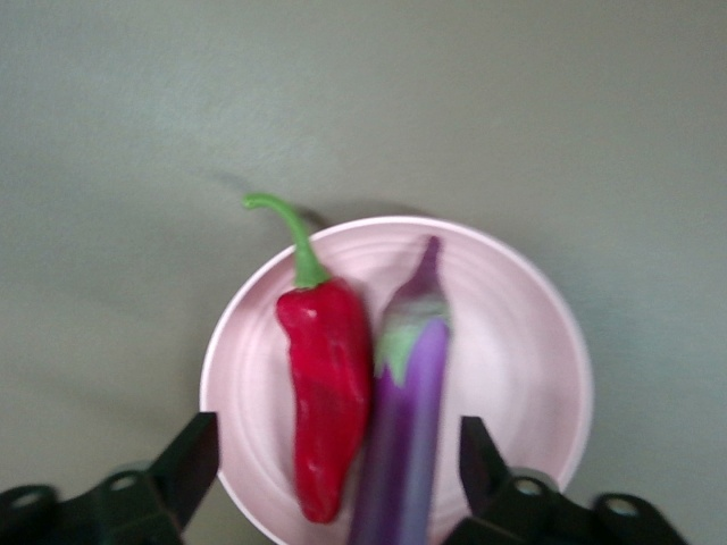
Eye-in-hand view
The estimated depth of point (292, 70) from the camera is 0.22 meters.
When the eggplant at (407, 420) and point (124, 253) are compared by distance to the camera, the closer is the eggplant at (407, 420).
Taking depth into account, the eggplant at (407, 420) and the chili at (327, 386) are 0.04 meters apart.
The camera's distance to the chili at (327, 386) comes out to 0.21 meters.
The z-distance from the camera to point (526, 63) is 0.22 meters.
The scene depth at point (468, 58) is 0.22 meters.
